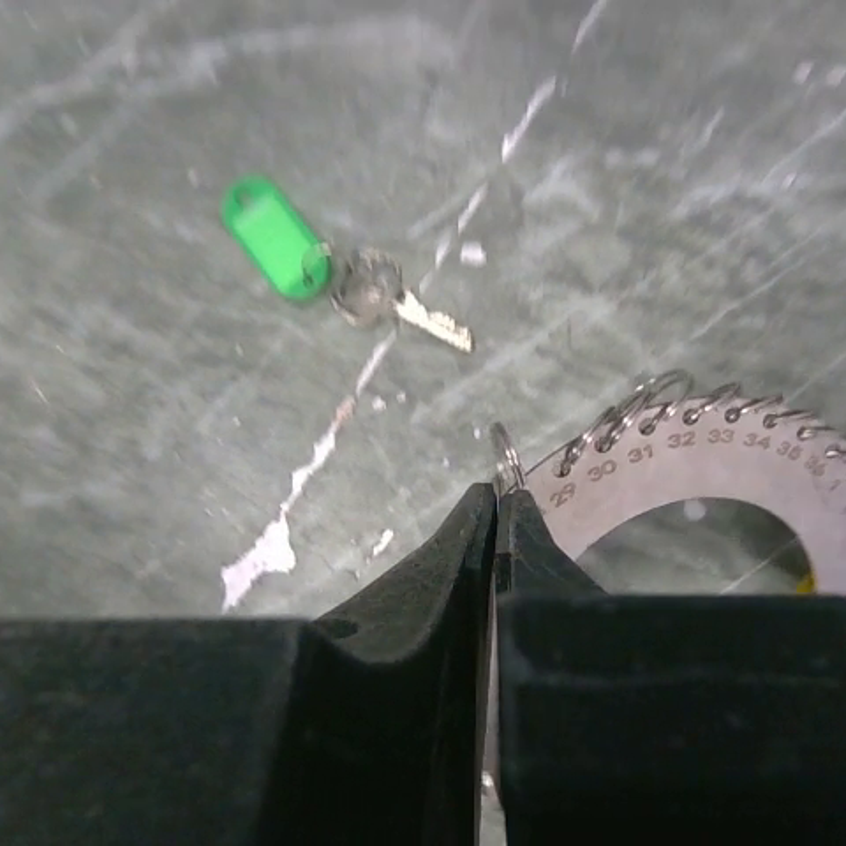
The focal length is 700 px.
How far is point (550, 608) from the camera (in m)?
0.034
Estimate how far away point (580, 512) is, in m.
0.203
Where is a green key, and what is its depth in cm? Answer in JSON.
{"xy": [258, 215], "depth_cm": 23.9}
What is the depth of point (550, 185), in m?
0.231
